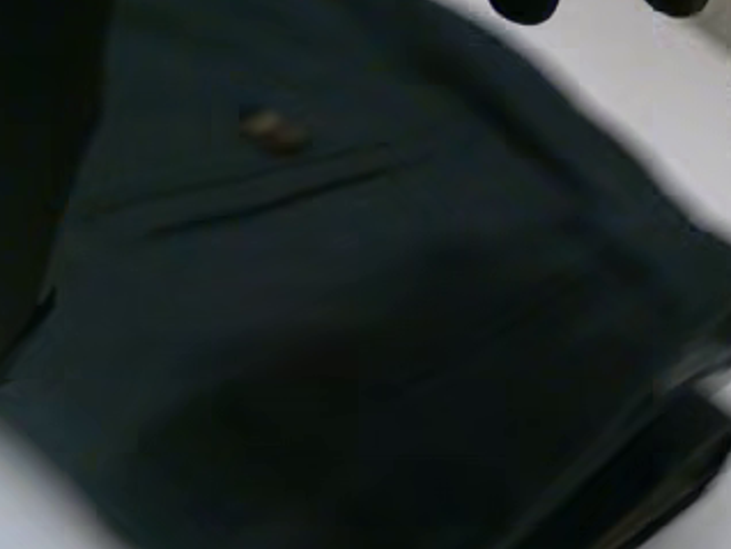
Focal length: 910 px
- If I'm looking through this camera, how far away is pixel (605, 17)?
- Roughly 0.574 meters from the viewpoint.
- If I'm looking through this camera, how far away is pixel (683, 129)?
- Roughly 0.467 meters from the viewpoint.
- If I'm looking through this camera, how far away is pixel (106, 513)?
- Roughly 0.190 meters from the viewpoint.
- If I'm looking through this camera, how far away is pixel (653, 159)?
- Roughly 0.421 meters from the viewpoint.
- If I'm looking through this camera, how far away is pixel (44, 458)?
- Roughly 0.196 meters from the viewpoint.
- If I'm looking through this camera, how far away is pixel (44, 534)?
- Roughly 0.184 meters from the viewpoint.
